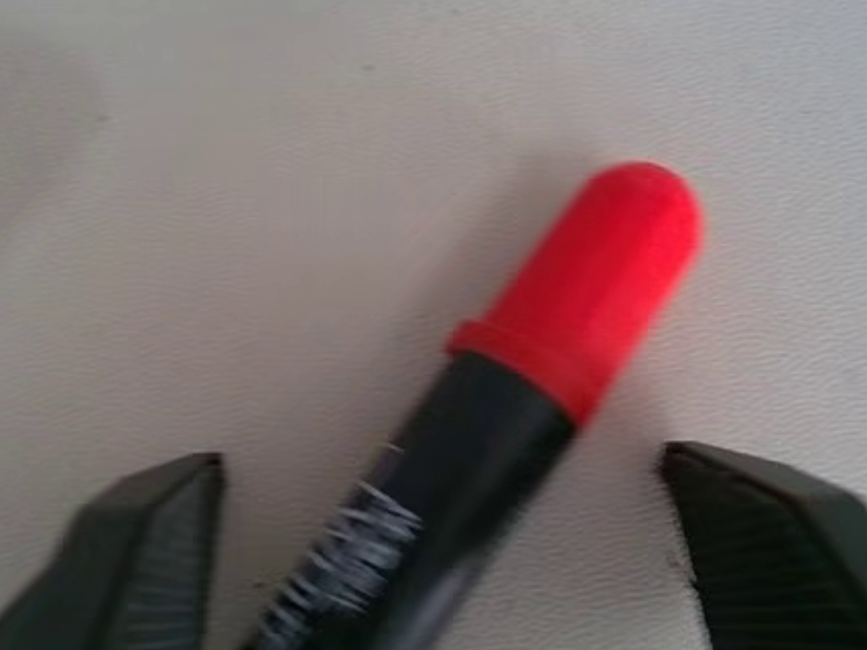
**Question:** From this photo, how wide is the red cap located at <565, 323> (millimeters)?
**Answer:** 16

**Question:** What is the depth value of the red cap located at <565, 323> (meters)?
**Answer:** 0.094

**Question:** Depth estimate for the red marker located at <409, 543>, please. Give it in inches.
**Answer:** 3.4

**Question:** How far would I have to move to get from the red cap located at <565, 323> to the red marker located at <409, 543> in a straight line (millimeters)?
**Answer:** 31

